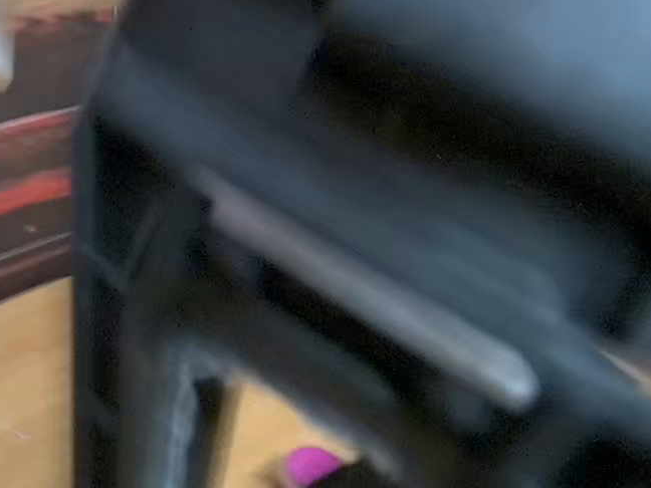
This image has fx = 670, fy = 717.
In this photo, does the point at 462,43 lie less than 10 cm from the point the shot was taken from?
Yes.
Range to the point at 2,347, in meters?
0.477 m.
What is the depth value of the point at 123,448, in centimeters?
6.9 cm.
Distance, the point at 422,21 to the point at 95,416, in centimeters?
4.7 cm.
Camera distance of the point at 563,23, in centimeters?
5.2 cm.
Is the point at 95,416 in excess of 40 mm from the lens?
Yes.
